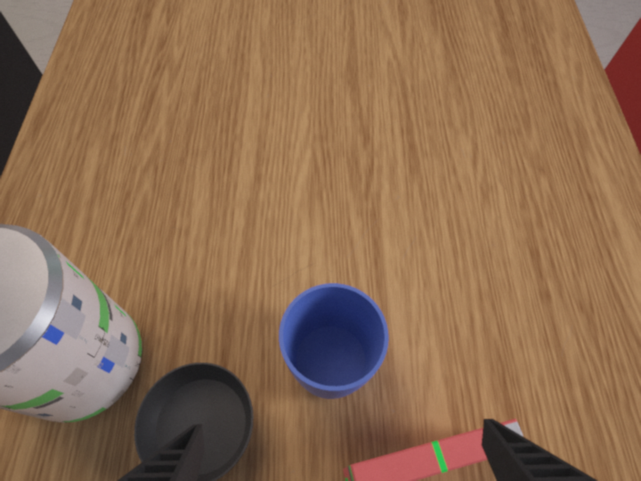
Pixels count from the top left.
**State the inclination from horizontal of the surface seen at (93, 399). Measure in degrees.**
90°.

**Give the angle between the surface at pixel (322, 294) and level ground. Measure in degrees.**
87°.

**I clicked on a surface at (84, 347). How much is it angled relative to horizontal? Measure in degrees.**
90°.

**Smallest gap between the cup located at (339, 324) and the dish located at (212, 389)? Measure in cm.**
3 cm.

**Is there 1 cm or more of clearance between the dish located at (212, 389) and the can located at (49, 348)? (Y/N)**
Y.

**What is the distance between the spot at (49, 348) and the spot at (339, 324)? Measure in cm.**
16 cm.

